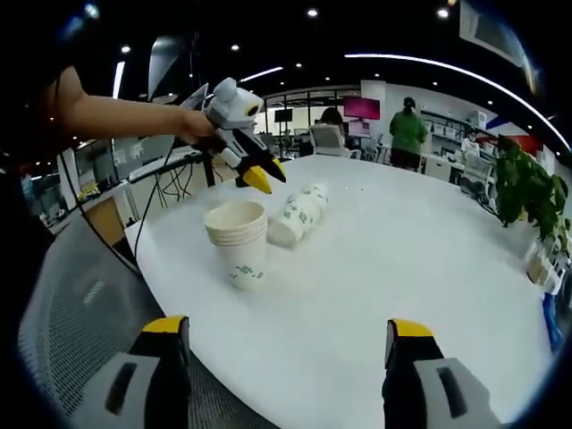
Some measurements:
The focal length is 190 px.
Question: How far away does the point at (415,282) sit from the point where this was shot? Tell me briefly.
Answer: Approximately 0.23 m.

Question: The point at (330,137) and the point at (232,102): which is further from the camera? Answer in a sentence.
Answer: The point at (330,137) is further.

Question: Is the point at (405,287) nearer to the point the photo was taken from than the point at (315,102)? Return a boolean.
Answer: True

Question: In three-dimensional space, how far apart are the point at (232,102) and the point at (308,122)? Tell me briefly.
Answer: Best guess: 5.45 m.

Question: distance from the point at (287,150) to the point at (415,282)? Answer in a sentence.
Answer: They're about 4.77 m apart.

Question: Find the depth of the point at (308,122). Answer in a sentence.
Answer: The point at (308,122) sits about 4.79 m away.

Question: distance from camera to the point at (287,150)? Tell me briefly.
Answer: 4.51 m.

